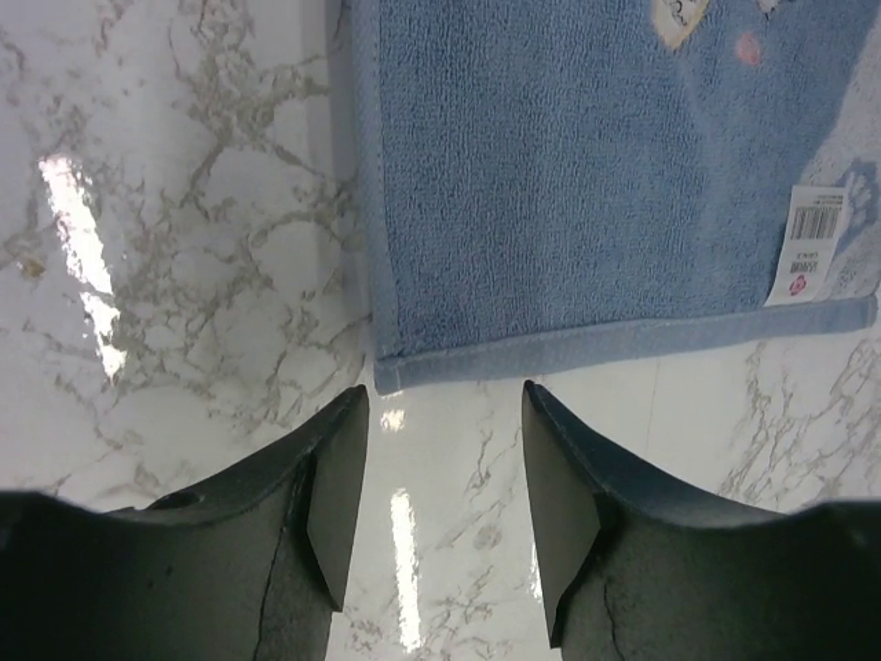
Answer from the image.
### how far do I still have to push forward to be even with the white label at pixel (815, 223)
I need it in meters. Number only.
0.099

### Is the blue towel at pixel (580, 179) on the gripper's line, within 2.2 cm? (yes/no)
no

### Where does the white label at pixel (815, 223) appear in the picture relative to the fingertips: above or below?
above

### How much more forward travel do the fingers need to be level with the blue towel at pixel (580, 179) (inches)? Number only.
2.8

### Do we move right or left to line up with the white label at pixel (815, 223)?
right

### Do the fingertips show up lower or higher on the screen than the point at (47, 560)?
higher

